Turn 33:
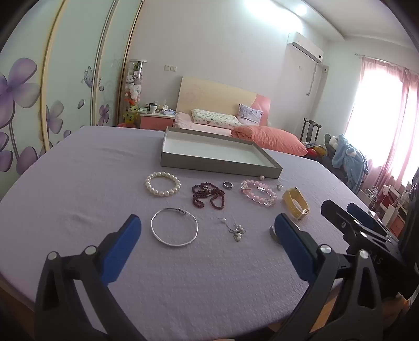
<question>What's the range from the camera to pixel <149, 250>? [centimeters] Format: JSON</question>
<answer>{"result_cm": 17.7}</answer>
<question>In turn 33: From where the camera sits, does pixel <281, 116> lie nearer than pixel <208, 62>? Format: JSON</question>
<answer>{"result": false}</answer>
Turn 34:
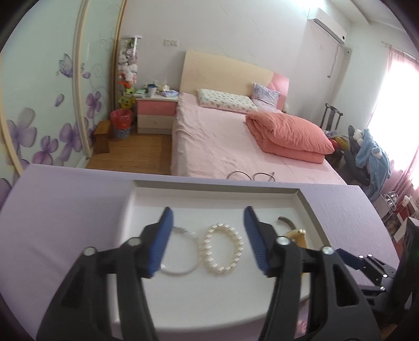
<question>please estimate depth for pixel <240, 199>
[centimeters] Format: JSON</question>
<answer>{"result_cm": 28.2}</answer>
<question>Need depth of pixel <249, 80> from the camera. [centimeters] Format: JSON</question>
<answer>{"result_cm": 180.4}</answer>
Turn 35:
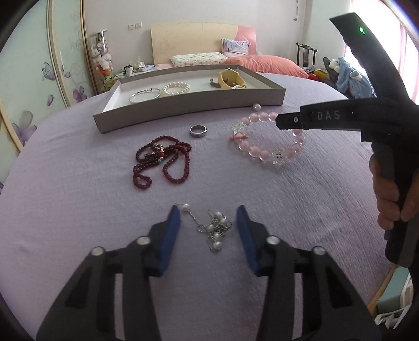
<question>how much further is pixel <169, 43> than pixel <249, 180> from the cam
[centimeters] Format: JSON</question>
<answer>{"result_cm": 136.3}</answer>
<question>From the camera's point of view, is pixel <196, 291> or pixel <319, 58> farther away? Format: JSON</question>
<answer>{"result": "pixel <319, 58>"}</answer>
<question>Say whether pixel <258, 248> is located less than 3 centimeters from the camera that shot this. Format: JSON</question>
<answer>{"result": false}</answer>
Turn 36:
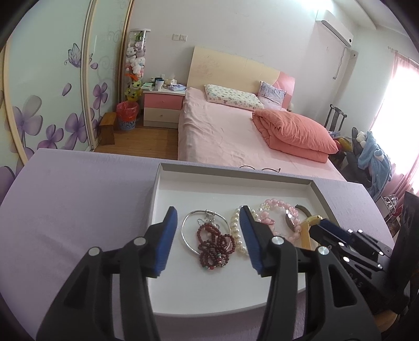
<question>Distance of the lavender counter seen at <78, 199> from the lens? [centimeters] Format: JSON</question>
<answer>{"result_cm": 18.6}</answer>
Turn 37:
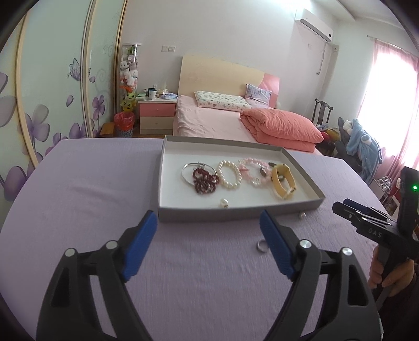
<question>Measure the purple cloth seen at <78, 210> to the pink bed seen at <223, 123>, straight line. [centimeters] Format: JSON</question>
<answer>{"result_cm": 135.5}</answer>
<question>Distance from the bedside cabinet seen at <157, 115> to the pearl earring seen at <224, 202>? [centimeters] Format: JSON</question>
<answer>{"result_cm": 179.8}</answer>
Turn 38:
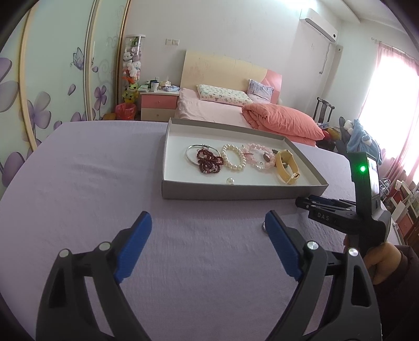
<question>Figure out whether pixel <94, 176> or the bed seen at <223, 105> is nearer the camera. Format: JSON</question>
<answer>{"result": "pixel <94, 176>"}</answer>
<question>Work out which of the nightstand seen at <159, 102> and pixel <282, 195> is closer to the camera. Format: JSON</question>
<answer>{"result": "pixel <282, 195>"}</answer>
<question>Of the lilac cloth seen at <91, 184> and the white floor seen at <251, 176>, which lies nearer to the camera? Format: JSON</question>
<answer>{"result": "lilac cloth"}</answer>
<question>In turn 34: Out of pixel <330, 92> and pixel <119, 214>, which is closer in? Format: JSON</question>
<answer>{"result": "pixel <119, 214>"}</answer>
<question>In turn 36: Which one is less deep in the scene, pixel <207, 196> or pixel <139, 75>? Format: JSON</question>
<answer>{"result": "pixel <207, 196>"}</answer>
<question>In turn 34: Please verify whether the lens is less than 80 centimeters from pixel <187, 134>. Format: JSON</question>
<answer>{"result": false}</answer>
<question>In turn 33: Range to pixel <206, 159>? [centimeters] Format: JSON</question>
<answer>{"result_cm": 36.4}</answer>
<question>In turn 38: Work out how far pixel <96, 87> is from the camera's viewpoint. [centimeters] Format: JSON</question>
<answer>{"result_cm": 113.2}</answer>
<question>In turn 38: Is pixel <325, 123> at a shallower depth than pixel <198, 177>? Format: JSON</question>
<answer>{"result": false}</answer>
